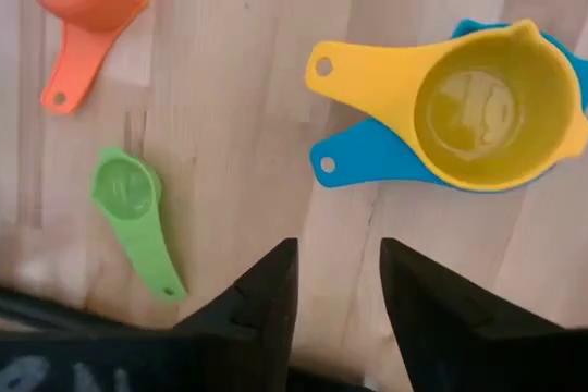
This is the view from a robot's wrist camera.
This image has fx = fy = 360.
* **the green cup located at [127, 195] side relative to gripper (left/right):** Left
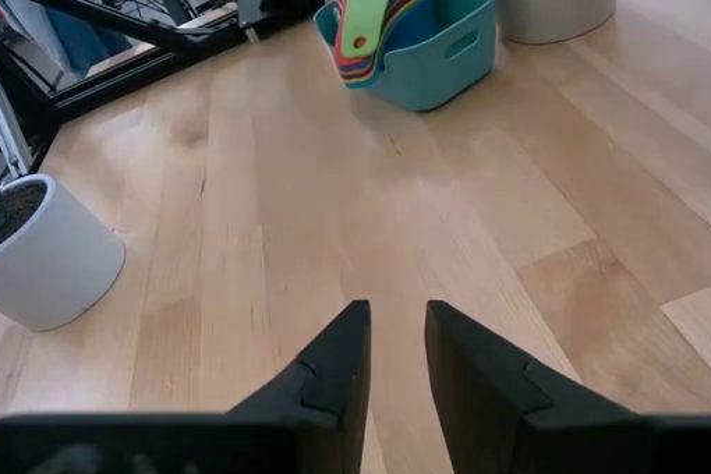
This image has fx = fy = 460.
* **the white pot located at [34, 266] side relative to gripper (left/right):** Left
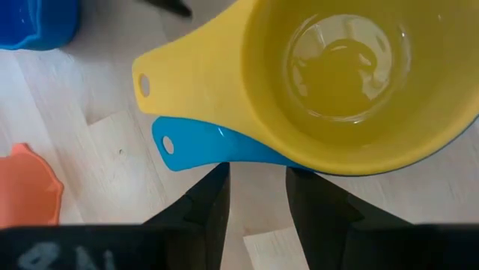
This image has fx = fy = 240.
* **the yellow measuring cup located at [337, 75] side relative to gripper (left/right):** Right
